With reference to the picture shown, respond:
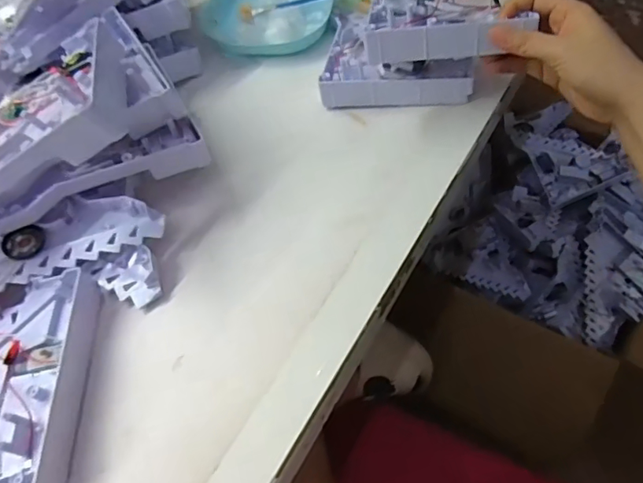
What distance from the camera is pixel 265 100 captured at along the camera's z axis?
489 mm

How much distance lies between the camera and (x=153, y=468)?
0.31m

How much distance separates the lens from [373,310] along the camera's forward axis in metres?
0.34

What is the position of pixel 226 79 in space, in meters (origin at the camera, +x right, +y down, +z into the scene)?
(-0.091, -0.160, 0.511)

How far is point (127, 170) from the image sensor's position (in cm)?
39.4

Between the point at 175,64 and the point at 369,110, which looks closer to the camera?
the point at 369,110

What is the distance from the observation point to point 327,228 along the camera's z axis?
0.40 meters

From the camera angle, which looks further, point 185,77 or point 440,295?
point 440,295

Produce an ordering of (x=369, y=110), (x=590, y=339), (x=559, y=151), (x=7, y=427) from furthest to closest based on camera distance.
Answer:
(x=559, y=151)
(x=590, y=339)
(x=369, y=110)
(x=7, y=427)

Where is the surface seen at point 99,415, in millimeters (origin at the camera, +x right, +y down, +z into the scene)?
(-133, 106, 333)

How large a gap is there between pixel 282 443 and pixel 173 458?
6.3 cm

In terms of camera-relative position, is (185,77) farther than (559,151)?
No

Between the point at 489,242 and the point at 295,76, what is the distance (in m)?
0.44

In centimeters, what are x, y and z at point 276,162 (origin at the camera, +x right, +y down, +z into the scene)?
(-3.6, -6.7, 44.0)

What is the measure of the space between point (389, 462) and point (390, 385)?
0.09 m

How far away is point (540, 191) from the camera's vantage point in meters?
0.78

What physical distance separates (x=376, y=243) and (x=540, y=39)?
19.5 centimetres

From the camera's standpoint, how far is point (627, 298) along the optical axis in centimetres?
68.4

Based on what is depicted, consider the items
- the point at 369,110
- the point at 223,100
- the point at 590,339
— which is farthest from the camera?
the point at 590,339

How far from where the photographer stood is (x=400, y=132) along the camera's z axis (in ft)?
1.41

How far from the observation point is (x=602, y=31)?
13.30 inches

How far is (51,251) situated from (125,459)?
0.15 metres

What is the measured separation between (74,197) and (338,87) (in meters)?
0.23
